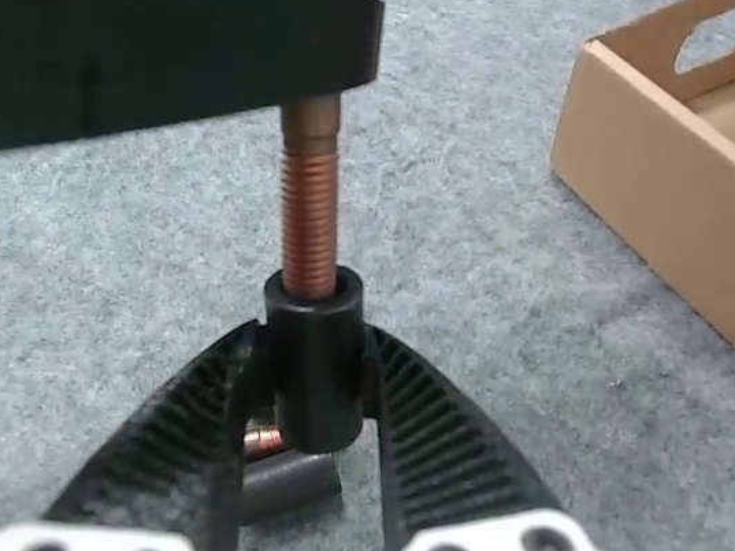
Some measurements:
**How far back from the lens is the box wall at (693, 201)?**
8.8 in.

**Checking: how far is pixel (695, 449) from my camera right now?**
8.2 in.

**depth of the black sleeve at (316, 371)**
4.8 in.

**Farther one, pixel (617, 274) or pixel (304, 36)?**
Pixel (617, 274).

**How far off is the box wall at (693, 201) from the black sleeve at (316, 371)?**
6.6 in.

